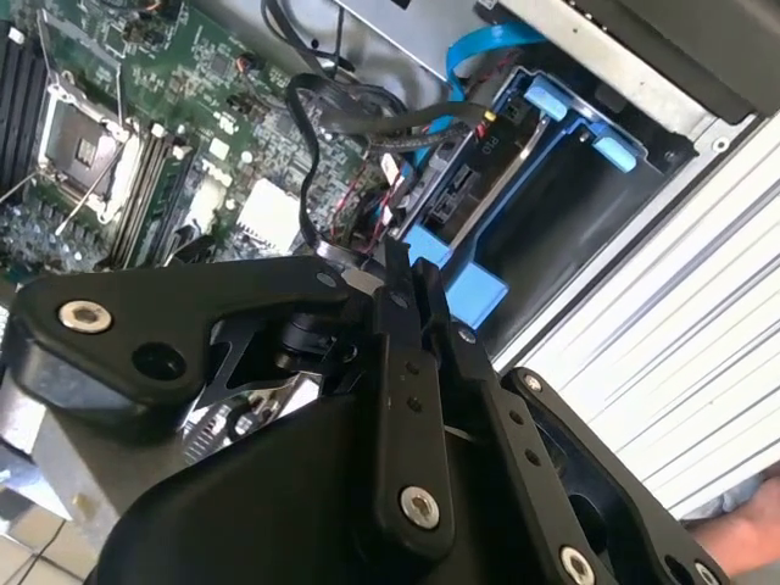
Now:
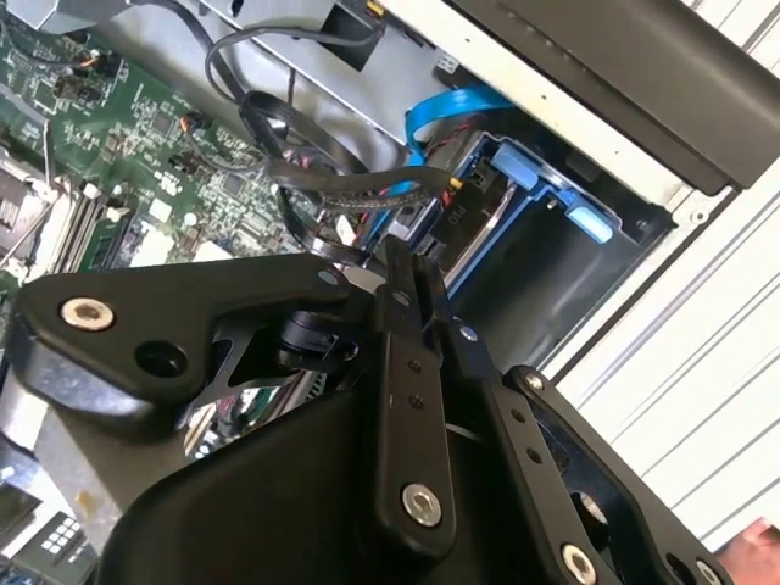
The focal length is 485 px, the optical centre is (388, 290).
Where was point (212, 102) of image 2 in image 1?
[265, 42]
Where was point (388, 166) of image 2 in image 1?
[431, 103]
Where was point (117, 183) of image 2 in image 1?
[181, 123]
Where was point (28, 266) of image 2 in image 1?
[105, 201]
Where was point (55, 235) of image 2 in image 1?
[127, 173]
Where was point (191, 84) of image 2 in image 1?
[246, 24]
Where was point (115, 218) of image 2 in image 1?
[179, 156]
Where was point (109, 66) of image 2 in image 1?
[170, 9]
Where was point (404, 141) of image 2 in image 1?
[445, 78]
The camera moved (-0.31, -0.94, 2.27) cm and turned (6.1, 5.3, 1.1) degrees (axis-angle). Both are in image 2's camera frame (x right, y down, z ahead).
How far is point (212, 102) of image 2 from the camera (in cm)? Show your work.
In image 1: (265, 42)
Lens distortion: small
Without the rotation = (265, 42) rotated by (-6.1, -5.3, -1.1) degrees = (219, 101)
Parallax in x = 219 - 212 = 7 px, too small to triangulate
Depth by eye: about 31.2 cm
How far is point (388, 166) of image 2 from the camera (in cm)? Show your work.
In image 1: (431, 103)
Lens distortion: small
Without the rotation = (431, 103) rotated by (-6.1, -5.3, -1.1) degrees = (382, 160)
Parallax in x = 382 - 388 = -6 px, too small to triangulate
Depth by eye: about 31.2 cm
